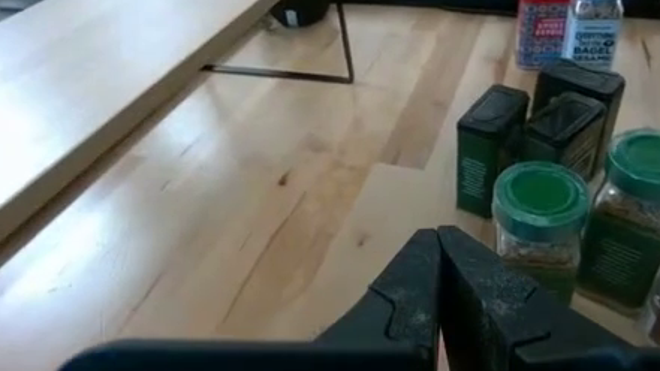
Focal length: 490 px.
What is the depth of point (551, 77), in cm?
35.4
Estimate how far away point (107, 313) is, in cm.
33.1
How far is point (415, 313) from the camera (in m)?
0.066
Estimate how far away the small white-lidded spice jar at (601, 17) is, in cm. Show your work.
True size ≈ 4.4 cm
Endpoints: (569, 12), (619, 21)
Size in the image = √((619 − 569)² + (21 − 12)²) = 51 px
Distance from the camera = focal length × true size / size in the image = 490 × 4.4 / 51 = 42.3 cm
